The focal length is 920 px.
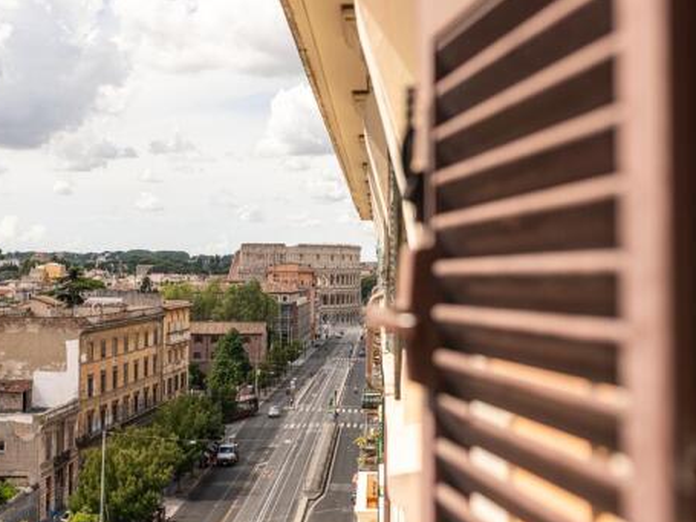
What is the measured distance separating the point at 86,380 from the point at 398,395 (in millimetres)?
28351

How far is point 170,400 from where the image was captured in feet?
133

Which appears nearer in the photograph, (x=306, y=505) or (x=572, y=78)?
(x=572, y=78)

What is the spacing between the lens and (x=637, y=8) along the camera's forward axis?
105 cm

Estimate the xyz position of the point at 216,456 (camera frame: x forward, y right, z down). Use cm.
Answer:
(3947, -565, 841)

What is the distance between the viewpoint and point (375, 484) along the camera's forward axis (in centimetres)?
1225

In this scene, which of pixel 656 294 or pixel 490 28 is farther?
pixel 490 28

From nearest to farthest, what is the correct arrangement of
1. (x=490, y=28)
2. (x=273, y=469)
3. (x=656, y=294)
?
1. (x=656, y=294)
2. (x=490, y=28)
3. (x=273, y=469)

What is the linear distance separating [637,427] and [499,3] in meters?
0.81

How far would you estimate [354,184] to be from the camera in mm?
18523

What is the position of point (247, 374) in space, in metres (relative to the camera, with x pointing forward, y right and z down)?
(54.22, -5.95, 6.67)

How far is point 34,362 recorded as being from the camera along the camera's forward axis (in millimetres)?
31302

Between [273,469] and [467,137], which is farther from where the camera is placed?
[273,469]

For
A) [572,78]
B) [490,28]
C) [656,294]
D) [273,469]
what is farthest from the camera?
[273,469]

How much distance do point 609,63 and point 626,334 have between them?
35cm

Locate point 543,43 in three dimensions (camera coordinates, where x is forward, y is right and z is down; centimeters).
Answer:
(139, 29, -32)

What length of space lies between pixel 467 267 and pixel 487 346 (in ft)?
0.45

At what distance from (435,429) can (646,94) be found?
90cm

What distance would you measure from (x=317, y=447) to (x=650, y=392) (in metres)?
41.8

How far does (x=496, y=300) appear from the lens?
1.48 metres

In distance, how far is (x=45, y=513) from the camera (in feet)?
91.6

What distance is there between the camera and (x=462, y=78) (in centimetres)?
167

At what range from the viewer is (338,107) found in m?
10.1
